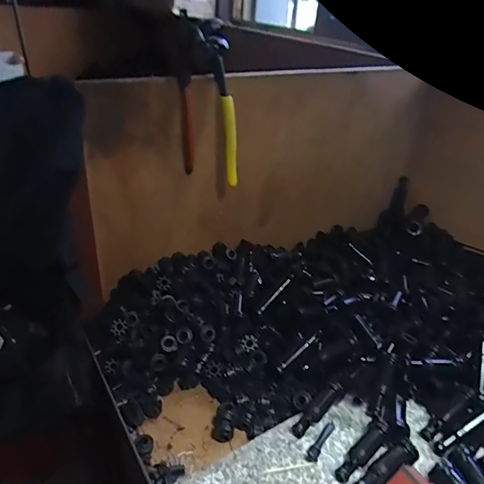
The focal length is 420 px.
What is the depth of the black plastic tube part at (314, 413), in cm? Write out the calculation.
Opposite edges: (340, 384), (293, 434)
True size across the line of sight ≈ 6.8 cm
Apparent size = √((340 − 293)² + (434 − 384)²) = 69 px
Depth = focal length × true size ÷ apparent size = 420 × 6.8 ÷ 69 = 41.4 cm
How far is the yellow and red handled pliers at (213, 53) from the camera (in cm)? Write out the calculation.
Opposite edges: (221, 23), (226, 181)
True size across the line of sight ≈ 17.8 cm
Apparent size = √((226 − 221)² + (181 − 23)²) = 158 px
Depth = focal length × true size ÷ apparent size = 420 × 17.8 ÷ 158 = 47.3 cm
